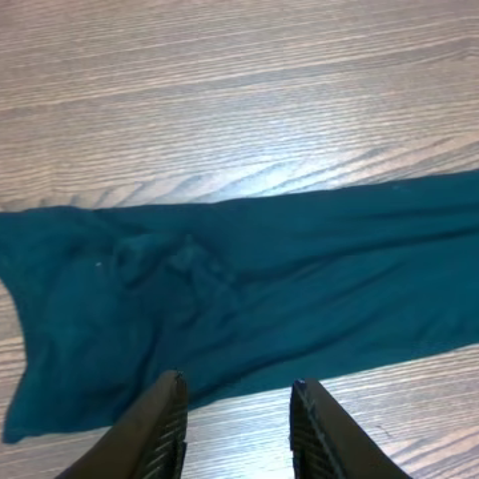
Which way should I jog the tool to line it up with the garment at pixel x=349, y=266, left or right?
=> right
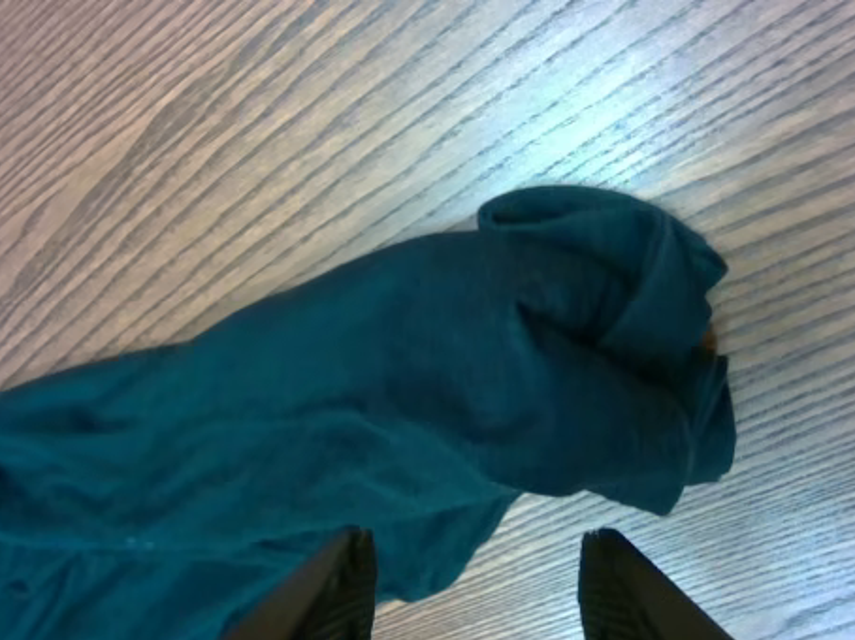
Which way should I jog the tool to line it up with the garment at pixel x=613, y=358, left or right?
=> right
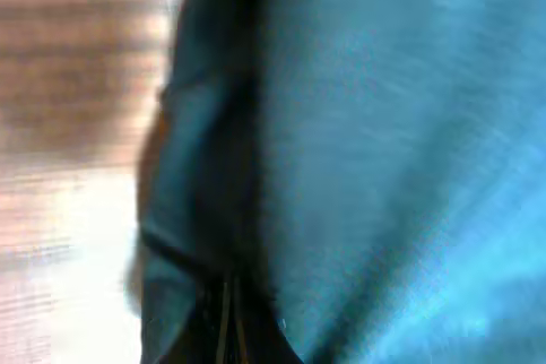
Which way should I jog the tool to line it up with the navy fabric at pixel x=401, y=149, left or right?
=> right
